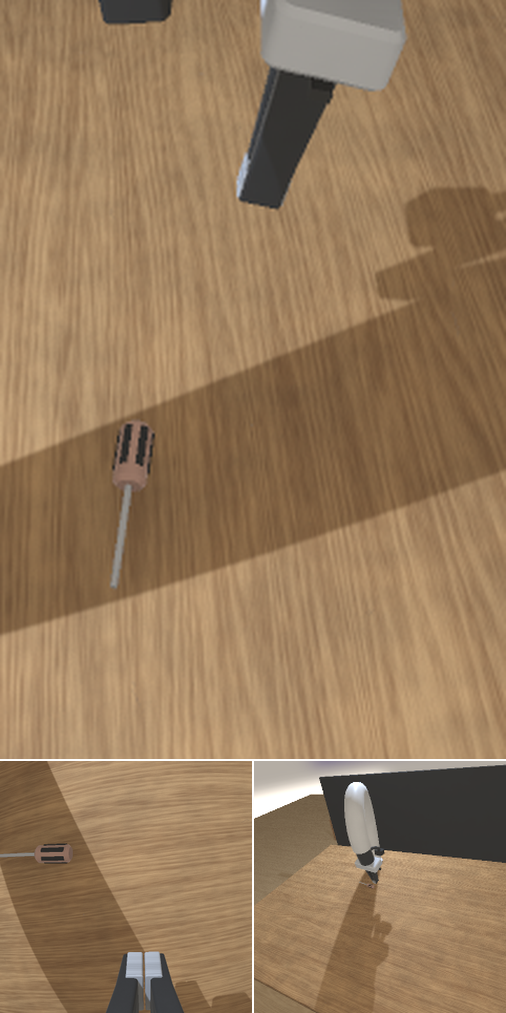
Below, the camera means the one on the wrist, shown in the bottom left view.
(1) Find the depth of the screwdriver near (47, 853). Report lengths in inches. Number only.
Solution: 9.0
(2) Determine whether the surface at (24, 992) or the surface at (243, 916) is closer to the camera.
Solution: surface at (243, 916)
(3) The screwdriver near (47, 853) from the surface at (243, 916), distance (inches)? Number only.
Solution: 9.2
(4) camera to the surface at (173, 958) distance pls
Report lengths in inches. Number only.
Solution: 9.6
(5) Distance of the surface at (180, 798) from the lens (inches)? Number only.
Solution: 9.0
(6) how far the surface at (136, 935) from the surface at (173, 958)
Report lengths in inches. Number only.
Solution: 2.0
(7) i need the depth for the surface at (216, 1007)
Report lengths in inches. Number only.
Solution: 9.6
